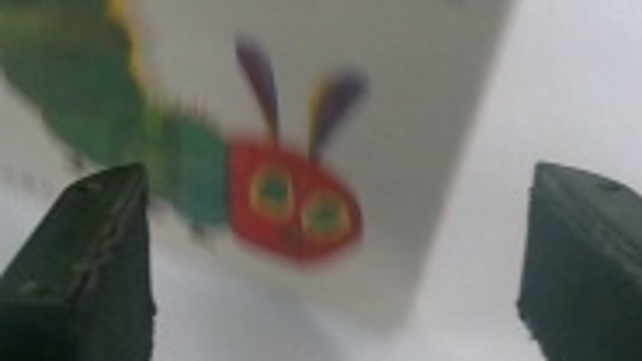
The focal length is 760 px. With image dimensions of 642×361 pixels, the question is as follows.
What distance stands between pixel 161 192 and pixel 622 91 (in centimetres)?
12.2

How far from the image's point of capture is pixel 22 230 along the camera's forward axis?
175 millimetres

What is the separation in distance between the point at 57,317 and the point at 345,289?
0.320 ft

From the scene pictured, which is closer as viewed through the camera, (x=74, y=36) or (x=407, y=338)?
(x=74, y=36)

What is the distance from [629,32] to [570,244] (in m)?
0.14

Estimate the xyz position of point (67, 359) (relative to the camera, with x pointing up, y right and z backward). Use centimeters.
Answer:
(-1.7, -2.4, -6.9)

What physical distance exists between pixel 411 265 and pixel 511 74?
0.08 metres

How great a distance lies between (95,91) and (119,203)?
0.203 feet

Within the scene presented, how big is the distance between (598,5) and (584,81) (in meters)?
0.03

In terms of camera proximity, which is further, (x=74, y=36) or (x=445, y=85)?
(x=74, y=36)

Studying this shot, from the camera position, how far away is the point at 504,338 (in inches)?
6.48

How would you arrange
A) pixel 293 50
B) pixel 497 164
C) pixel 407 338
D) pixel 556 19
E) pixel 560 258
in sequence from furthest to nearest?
1. pixel 556 19
2. pixel 497 164
3. pixel 407 338
4. pixel 293 50
5. pixel 560 258

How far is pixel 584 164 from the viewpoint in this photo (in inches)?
7.43

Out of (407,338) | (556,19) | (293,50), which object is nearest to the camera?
(293,50)

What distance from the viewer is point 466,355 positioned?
0.532ft

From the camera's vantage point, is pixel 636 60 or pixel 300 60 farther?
pixel 636 60

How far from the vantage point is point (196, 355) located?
0.16 m

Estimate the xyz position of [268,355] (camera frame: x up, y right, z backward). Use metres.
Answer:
(-0.037, -0.011, -0.161)

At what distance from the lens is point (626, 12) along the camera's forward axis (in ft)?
0.71

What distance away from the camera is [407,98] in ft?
0.38

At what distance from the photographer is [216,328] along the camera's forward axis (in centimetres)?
16.4

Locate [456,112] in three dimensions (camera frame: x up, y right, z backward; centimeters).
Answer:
(1.0, 1.9, -11.1)

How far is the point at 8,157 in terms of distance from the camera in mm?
173
